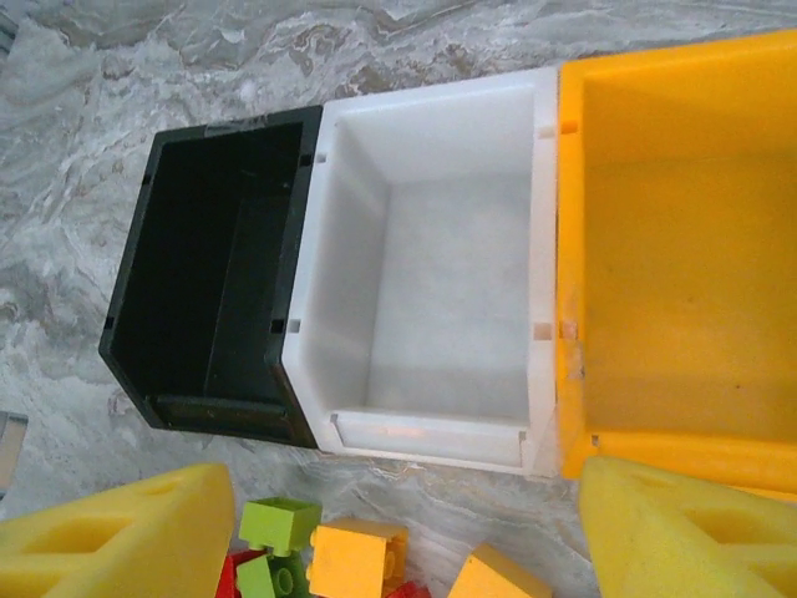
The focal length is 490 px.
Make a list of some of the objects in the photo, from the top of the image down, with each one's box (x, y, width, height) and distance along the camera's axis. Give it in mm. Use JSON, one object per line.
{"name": "yellow plastic bin", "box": [558, 30, 239, 467], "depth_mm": 250}
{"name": "white plastic bin", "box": [283, 69, 274, 404], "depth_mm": 288}
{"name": "black plastic bin", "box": [100, 106, 221, 341], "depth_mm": 320}
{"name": "green toy block", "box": [239, 497, 82, 60], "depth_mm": 252}
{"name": "yellow toy block", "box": [308, 518, 100, 80], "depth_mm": 234}

